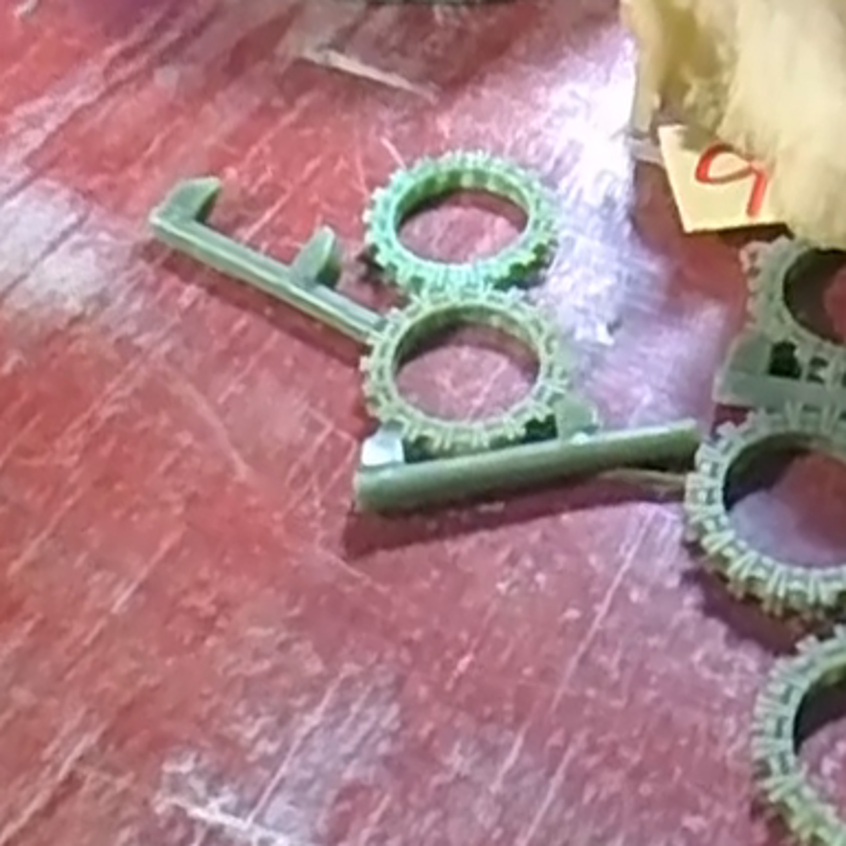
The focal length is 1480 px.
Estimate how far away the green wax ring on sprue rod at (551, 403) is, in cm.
18.4
